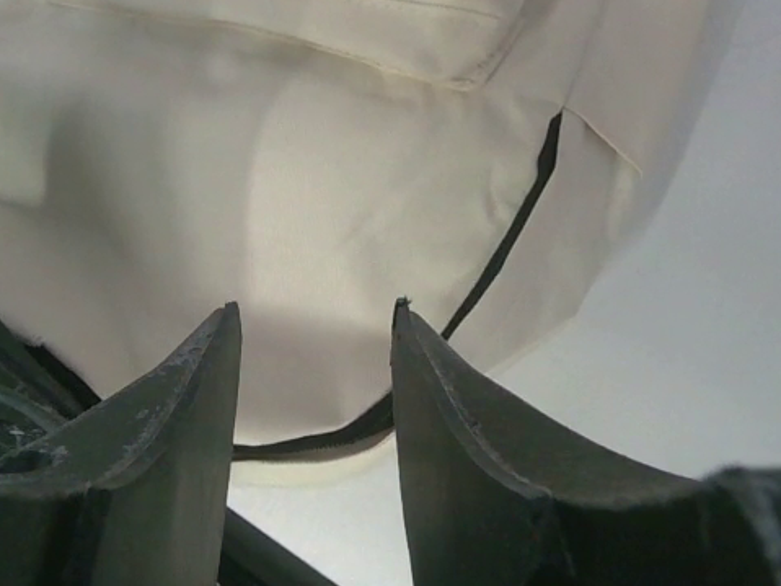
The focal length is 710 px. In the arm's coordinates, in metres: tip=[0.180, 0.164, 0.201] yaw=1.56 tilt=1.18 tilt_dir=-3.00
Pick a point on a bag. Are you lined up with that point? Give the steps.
Bag: at (299, 100)
Where the gripper would land if lowered vertically: (465, 378)
Offset right in the image ≈ -0.037 m
Offset up in the image ≈ 0.095 m
Image right, in the arm's axes = (cos(yaw), sin(yaw)) = (cos(1.56), sin(1.56)) = (0.011, 1.000)
Image up, in the arm's axes = (-sin(yaw), cos(yaw)) = (-1.000, 0.011)
Move = offset right × image right + offset up × image up = -0.037 × (0.011, 1.000) + 0.095 × (-1.000, 0.011) = (-0.095, -0.036) m
Target = tip + move = (0.180, 0.164) + (-0.095, -0.036) = (0.085, 0.128) m
Length of the move = √((-0.095)² + (-0.036)²) = 0.102 m
Lined up (within 0.02 m)? 0.102 ≥ 0.02, so no
